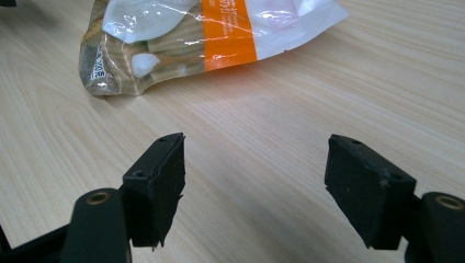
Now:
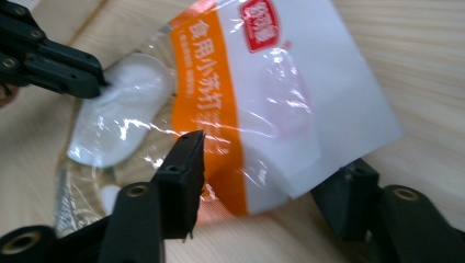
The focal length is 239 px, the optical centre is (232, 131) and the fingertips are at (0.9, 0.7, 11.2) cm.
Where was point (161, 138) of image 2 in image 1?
[193, 24]
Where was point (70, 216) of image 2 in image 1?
[103, 70]
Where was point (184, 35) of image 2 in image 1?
out of view
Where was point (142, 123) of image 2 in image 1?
[179, 10]
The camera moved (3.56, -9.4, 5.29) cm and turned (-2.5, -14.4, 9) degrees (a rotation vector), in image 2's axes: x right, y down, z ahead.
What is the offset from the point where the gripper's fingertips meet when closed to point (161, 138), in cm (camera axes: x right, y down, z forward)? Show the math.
In image 1: (193, 24)
Lens distortion: small
With the camera's turn undone = (193, 24) rotated by (2.5, 14.4, -9) degrees = (236, 16)
Shift in y = 16 - 138 = -122 px
Pixels from centre = 16 - 131 = -115 px
Depth = (focal length × move down - pixels from centre × move ahead) / shift = (239 × (-9.4) - (-115) × 5.29) / (-122) = (-2246.6 - (-608.35)) / (-122) = -1638.25 / (-122) = 13.4 cm
Right of the camera = (x - centre x) × depth / focal length = (161 - 232) × 13.4 / 239 = -4.0 cm
Down from the camera = (y - centre y) × depth / focal length = (138 - 131) × 13.4 / 239 = 0.4 cm
From the fingertips = (right, down, depth) - fingertips = (-4.0, 0.4, 13.4) - (0.9, 0.7, 11.2) = (-4.9, -0.3, 2.2) cm
Between the fingers? no
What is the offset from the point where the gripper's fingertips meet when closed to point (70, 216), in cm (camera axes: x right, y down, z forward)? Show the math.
In image 1: (103, 70)
Lens distortion: small
With the camera's turn undone = (103, 70) rotated by (2.5, 14.4, -9) degrees = (164, 80)
Shift in y = 80 - 216 = -136 px
Pixels from centre = 80 - 131 = -51 px
Depth = (focal length × move down - pixels from centre × move ahead) / shift = (239 × (-9.4) - (-51) × 5.29) / (-136) = (-2246.6 - (-269.79)) / (-136) = -1976.81 / (-136) = 14.5 cm
Right of the camera = (x - centre x) × depth / focal length = (70 - 232) × 14.5 / 239 = -9.8 cm
Down from the camera = (y - centre y) × depth / focal length = (216 - 131) × 14.5 / 239 = 5.2 cm
From the fingertips = (right, down, depth) - fingertips = (-9.8, 5.2, 14.5) - (0.9, 0.7, 11.2) = (-10.7, 4.5, 3.3) cm
Between the fingers? no
